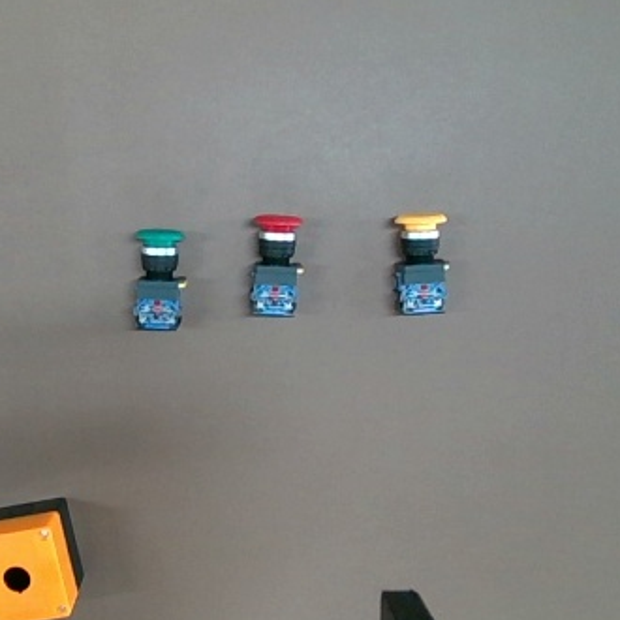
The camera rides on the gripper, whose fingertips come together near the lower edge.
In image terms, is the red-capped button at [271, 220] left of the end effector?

no

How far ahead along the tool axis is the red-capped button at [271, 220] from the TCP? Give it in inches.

~16.4 inches

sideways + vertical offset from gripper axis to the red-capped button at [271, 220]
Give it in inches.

right: 2.3 inches; up: 4.2 inches

